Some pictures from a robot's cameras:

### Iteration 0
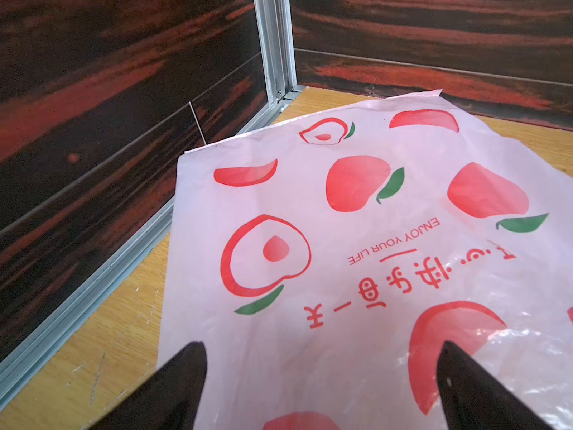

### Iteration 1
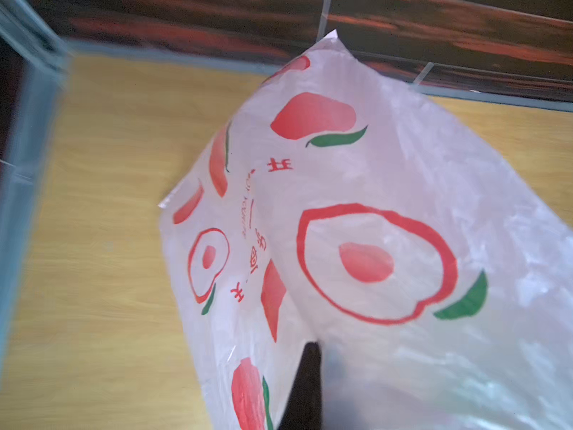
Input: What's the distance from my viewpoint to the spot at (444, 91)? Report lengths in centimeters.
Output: 48 cm.
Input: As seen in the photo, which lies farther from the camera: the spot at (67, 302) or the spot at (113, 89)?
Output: The spot at (113, 89).
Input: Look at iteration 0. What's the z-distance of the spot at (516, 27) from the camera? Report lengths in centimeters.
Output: 25 cm.
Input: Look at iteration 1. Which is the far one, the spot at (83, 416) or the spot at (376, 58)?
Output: The spot at (376, 58).
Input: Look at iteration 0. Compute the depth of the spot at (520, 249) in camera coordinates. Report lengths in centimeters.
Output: 13 cm.
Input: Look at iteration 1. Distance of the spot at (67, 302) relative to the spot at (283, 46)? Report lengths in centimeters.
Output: 49 cm.
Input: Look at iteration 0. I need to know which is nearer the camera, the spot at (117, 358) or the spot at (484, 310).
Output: The spot at (484, 310).
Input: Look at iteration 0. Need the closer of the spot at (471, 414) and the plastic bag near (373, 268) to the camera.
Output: The spot at (471, 414).
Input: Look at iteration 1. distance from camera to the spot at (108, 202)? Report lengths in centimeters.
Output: 40 cm.
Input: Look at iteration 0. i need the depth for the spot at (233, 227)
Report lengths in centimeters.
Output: 20 cm.
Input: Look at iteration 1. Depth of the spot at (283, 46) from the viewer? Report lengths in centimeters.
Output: 44 cm.
